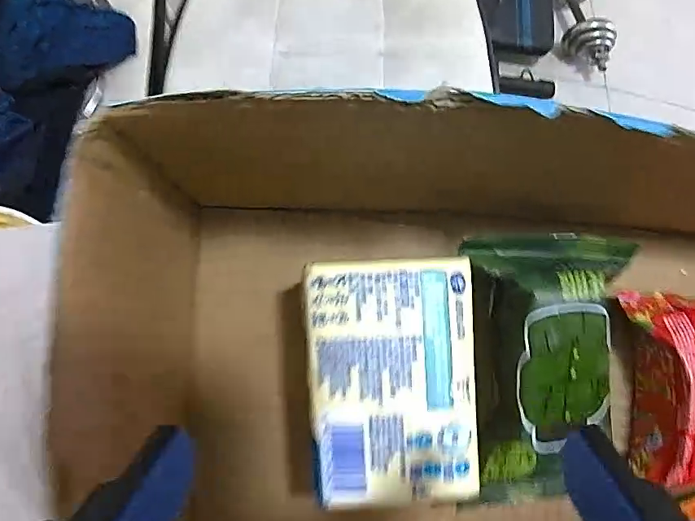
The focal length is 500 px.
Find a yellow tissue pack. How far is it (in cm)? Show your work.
Position in the image: (392, 383)
Opposite edges: (386, 261), (399, 504)
Span in pixels = √((399 − 386)² + (504 − 261)²) = 243 px
Physical span ≈ 8.6 cm
Distance from the camera = focal length × physical span / span in pixels = 500 × 8.6 / 243 = 17.7 cm
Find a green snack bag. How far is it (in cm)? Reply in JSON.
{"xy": [550, 361], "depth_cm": 17.4}
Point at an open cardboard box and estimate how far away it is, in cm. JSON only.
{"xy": [128, 256], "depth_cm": 15.0}
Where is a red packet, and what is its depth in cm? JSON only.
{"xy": [686, 385], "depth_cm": 18.3}
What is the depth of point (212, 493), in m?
0.205
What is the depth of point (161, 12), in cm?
56.2
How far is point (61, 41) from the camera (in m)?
0.472
